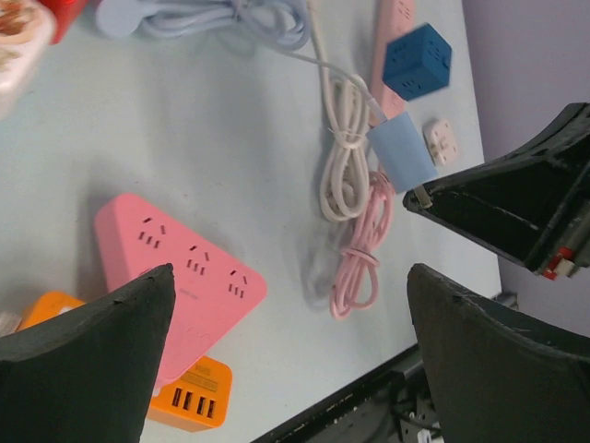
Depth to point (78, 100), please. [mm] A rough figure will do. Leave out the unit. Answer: 295
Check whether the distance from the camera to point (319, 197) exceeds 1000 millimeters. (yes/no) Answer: No.
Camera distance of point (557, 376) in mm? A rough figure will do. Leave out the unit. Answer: 64
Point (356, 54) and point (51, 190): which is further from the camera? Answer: point (356, 54)
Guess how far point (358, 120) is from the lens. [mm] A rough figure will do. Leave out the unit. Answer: 457
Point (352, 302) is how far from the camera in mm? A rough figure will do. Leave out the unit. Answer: 418
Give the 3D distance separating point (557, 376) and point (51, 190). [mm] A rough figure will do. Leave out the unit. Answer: 308
